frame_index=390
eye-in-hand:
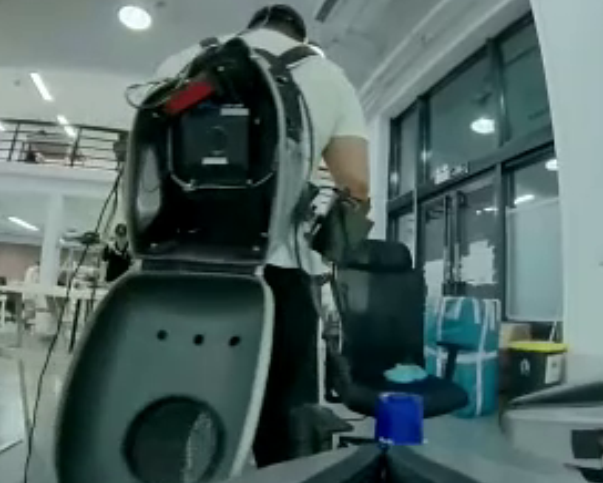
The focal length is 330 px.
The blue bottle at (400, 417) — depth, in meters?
0.32

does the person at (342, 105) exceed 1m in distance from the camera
no

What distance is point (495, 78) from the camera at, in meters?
3.61

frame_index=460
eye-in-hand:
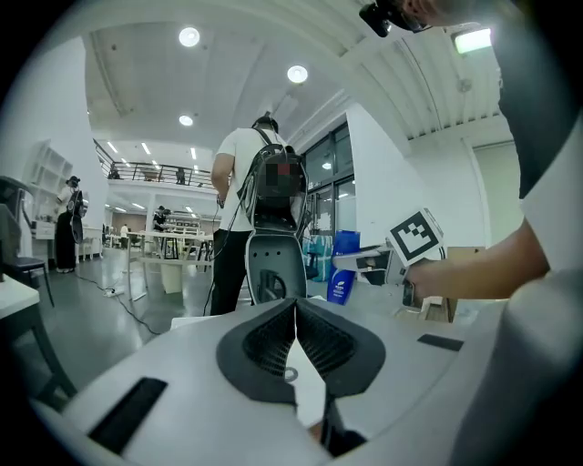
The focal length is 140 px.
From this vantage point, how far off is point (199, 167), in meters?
5.31

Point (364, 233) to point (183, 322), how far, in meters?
3.00

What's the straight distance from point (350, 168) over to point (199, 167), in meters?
6.35

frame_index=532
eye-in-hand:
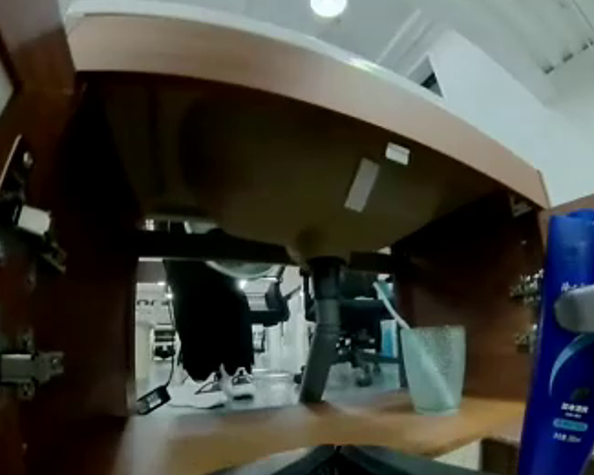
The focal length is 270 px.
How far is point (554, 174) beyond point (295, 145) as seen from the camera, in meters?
1.67

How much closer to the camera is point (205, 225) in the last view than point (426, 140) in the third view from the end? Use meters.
4.43

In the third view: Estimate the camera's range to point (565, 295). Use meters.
0.11

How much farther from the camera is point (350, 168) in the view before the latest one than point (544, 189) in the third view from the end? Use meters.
0.45

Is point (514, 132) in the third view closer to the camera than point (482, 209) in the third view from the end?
yes

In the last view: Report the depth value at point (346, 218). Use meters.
0.35

